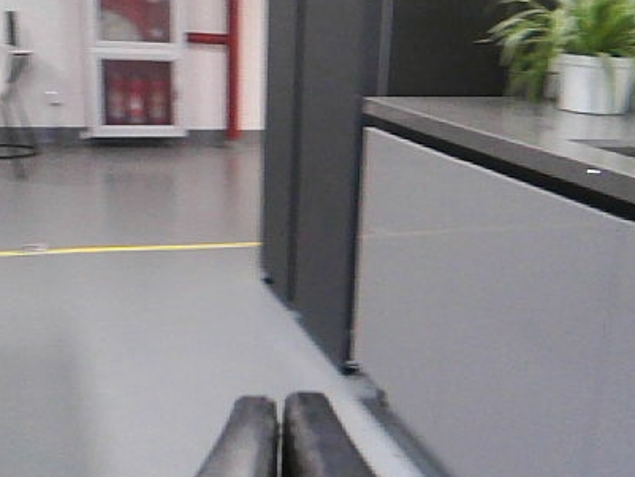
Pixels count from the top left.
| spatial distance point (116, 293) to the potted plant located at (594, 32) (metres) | 1.82 |
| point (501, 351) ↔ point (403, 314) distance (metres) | 0.42 |
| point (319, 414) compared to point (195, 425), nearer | point (319, 414) |
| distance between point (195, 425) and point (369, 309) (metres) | 0.54 |
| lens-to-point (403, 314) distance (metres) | 1.91 |
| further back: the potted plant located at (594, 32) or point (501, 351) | potted plant located at (594, 32) |
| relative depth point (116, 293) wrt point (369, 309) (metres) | 0.76 |
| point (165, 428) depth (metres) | 1.96 |
